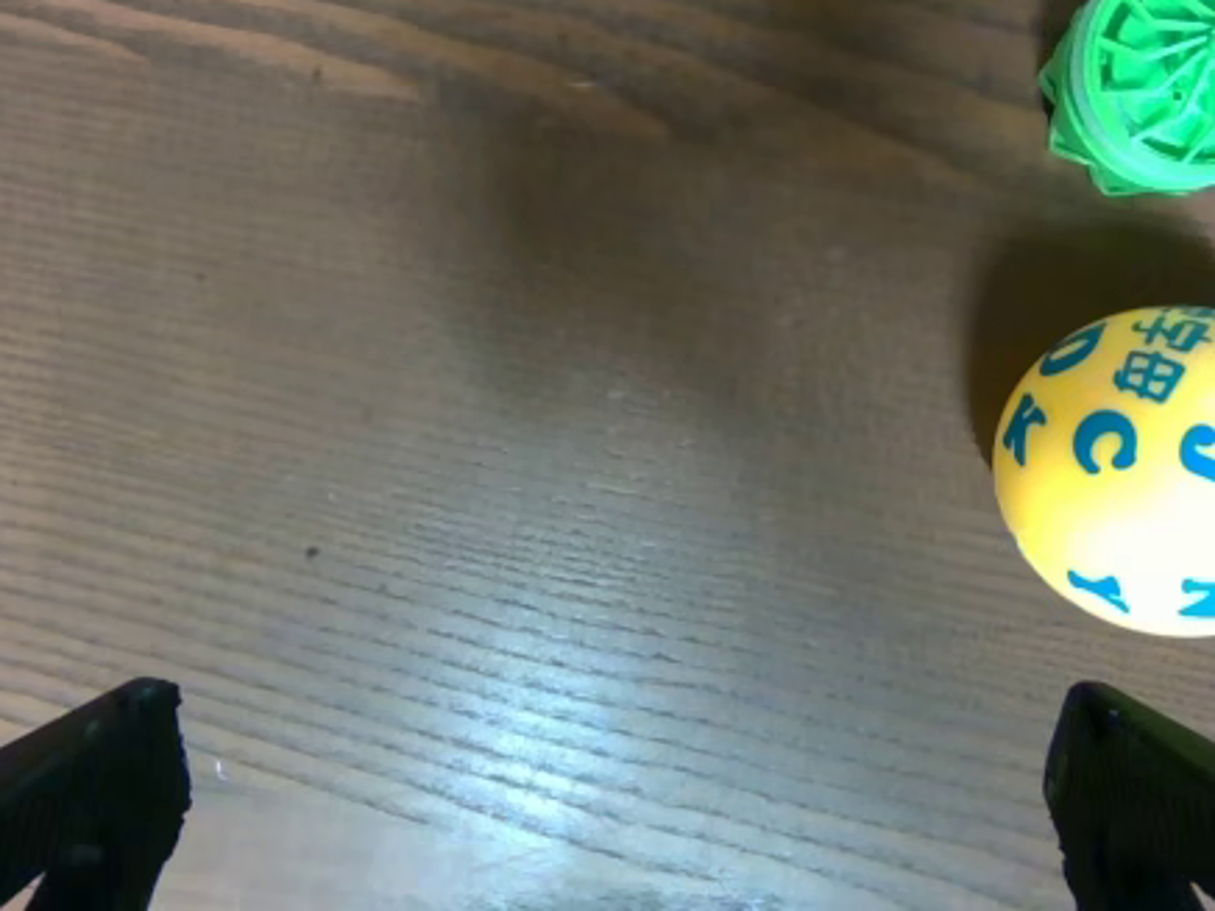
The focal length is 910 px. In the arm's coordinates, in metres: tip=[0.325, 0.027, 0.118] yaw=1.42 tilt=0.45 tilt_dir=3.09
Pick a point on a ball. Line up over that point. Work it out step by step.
Ball: pixel (1182, 469)
Where the gripper would land: (622, 543)
Gap right in the picture ≈ 0.099 m
Gap up in the picture ≈ 0.024 m
Picture right, in the arm's axes = (cos(yaw), sin(yaw)) = (cos(1.42), sin(1.42)) = (0.150, 0.989)
Picture up, in the arm's axes = (-sin(yaw), cos(yaw)) = (-0.989, 0.150)
Move = gap right * picture right + gap up * picture up = 0.099 * (0.150, 0.989) + 0.024 * (-0.989, 0.150) = (-0.009, 0.102) m
New position = tip + move = (0.325, 0.027) + (-0.009, 0.102) = (0.316, 0.129) m
Distance to move = sqrt((-0.009)^2 + 0.102^2) = 0.102 m
Lined up to begin with (within 0.02 m)? 0.102 >= 0.02, so no
